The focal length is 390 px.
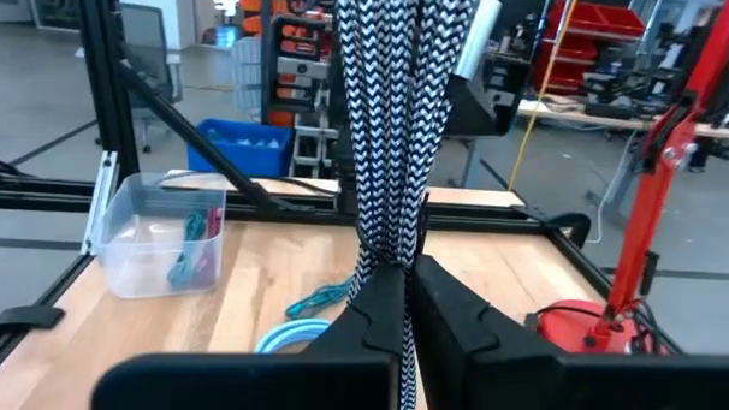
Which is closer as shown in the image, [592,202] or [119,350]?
[119,350]

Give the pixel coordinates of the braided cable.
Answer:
(387, 130)

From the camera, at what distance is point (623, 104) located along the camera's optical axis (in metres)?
2.440

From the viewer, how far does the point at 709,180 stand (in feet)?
13.128

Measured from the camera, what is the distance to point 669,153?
0.942 ft

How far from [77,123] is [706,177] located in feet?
20.400

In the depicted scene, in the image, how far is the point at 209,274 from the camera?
18.94 inches

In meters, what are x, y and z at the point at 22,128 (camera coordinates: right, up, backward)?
(-2.793, 0.629, -3.143)

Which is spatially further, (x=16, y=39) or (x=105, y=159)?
(x=16, y=39)

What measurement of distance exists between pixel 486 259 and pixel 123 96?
0.599m

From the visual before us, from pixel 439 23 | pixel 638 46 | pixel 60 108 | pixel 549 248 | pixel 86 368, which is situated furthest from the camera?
pixel 638 46

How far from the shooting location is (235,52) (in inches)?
107.31

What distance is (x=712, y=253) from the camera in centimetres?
259.4

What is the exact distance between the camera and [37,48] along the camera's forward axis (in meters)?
5.288

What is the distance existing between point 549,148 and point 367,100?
481.4cm

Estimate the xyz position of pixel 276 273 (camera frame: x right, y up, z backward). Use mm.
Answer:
(-123, -95, -539)

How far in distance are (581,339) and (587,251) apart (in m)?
2.283

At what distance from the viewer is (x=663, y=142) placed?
28.5 centimetres
